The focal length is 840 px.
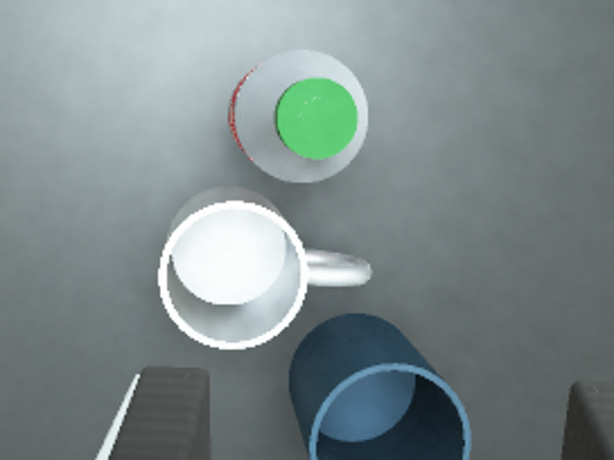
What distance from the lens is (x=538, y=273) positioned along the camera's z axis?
48.8 cm

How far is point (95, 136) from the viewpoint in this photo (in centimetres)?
44.5

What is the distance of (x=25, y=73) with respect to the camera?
436 millimetres

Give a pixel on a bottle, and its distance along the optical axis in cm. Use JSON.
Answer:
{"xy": [299, 116], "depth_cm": 30.4}

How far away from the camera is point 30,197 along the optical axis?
1.462ft

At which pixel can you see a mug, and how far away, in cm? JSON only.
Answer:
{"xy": [242, 269], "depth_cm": 46.2}

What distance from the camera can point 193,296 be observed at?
45.2 centimetres

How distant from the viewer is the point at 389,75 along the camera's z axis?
46.0 cm

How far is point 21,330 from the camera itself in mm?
456
